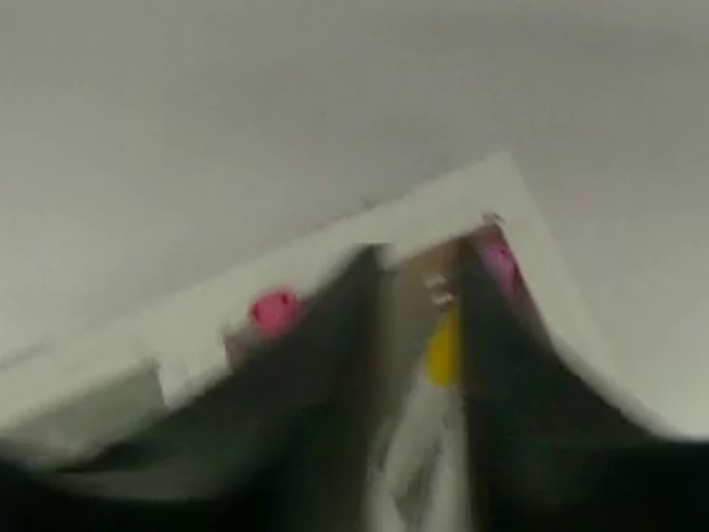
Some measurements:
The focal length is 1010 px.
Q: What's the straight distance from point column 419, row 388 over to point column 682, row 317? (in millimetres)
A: 139 mm.
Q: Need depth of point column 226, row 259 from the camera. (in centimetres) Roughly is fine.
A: 42 cm.
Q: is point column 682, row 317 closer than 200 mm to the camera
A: No.
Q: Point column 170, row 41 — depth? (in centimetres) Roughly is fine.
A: 47 cm.
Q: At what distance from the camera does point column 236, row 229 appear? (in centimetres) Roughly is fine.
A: 42 cm.
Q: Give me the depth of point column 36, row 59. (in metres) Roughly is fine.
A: 0.49 m.
